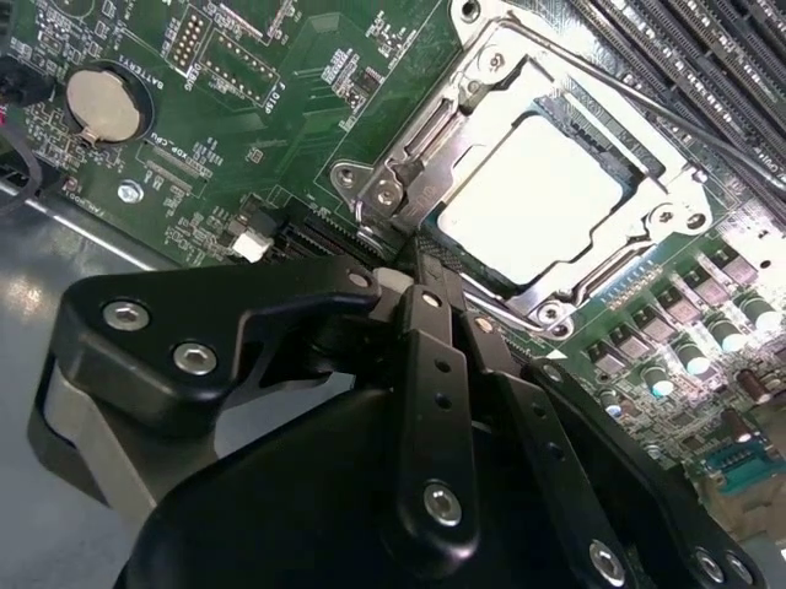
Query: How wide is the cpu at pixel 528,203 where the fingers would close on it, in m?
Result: about 0.044 metres
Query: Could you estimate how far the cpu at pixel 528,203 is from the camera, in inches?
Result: about 5.7 inches
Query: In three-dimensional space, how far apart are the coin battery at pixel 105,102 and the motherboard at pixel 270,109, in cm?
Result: about 4.6 centimetres
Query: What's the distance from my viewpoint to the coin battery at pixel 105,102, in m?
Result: about 0.136 metres
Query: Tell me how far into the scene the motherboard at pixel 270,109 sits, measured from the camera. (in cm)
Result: about 14.1 centimetres
